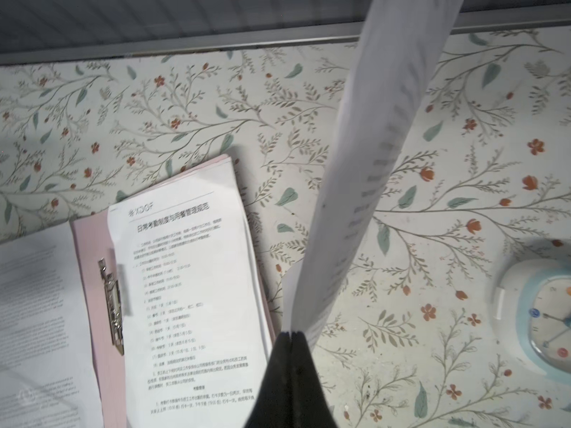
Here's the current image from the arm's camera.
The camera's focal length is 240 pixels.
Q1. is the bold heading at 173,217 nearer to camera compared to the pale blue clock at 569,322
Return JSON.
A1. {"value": false}

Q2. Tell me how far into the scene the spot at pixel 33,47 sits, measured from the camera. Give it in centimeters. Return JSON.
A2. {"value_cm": 47.3}

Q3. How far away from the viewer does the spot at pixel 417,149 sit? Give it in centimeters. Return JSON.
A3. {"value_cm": 28.9}

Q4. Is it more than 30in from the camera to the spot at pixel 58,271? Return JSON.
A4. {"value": false}

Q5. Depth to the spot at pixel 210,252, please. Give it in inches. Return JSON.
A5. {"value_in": 12.7}

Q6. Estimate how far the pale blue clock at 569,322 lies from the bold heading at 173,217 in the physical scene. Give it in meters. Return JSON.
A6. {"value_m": 0.444}

